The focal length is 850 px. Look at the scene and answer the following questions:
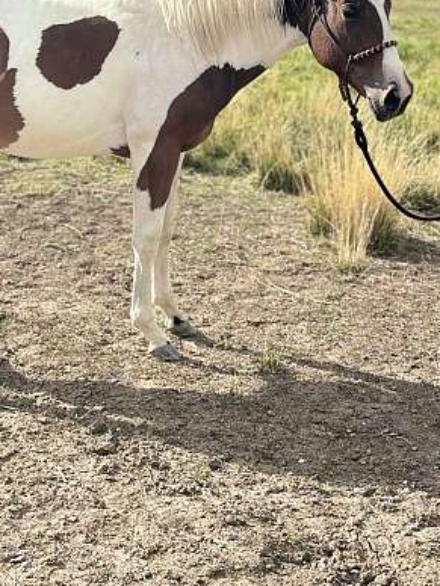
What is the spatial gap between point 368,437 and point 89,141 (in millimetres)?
2164

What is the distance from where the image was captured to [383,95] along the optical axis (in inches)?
174

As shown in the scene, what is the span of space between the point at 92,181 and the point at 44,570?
5.61 m

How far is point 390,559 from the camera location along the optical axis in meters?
3.25

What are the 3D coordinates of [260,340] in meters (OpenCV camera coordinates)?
(0.24, 0.29, 5.16)

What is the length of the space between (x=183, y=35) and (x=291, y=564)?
277 cm

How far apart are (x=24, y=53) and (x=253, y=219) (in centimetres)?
337

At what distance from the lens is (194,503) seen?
3516mm

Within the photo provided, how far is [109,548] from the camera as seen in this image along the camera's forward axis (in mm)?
3174

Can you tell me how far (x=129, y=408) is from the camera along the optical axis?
4285mm

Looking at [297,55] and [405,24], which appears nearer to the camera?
[297,55]

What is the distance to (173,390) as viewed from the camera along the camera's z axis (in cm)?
451

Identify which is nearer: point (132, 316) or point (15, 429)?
point (15, 429)

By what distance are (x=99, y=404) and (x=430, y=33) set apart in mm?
20655

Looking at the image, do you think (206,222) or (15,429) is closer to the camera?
(15,429)

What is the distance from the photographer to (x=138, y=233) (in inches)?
187

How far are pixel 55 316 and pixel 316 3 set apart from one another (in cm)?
237

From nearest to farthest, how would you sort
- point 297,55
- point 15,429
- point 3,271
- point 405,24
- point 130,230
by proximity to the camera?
point 15,429
point 3,271
point 130,230
point 297,55
point 405,24

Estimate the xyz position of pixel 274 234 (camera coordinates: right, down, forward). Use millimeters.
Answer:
(435, -475, 7030)

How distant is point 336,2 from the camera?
4.35 m

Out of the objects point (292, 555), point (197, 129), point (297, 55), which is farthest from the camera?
point (297, 55)

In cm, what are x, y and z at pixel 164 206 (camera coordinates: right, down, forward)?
(-32, -49, 476)

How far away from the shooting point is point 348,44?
438 cm
